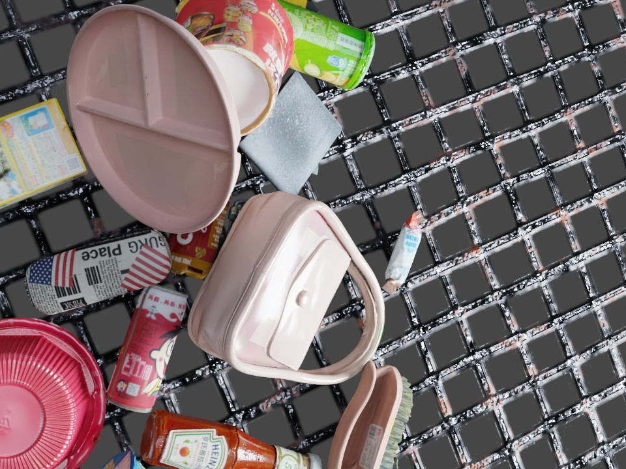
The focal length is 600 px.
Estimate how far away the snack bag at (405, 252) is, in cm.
72.7
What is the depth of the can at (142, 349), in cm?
65.6
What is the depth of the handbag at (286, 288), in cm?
67.0
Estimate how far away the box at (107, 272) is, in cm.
64.4
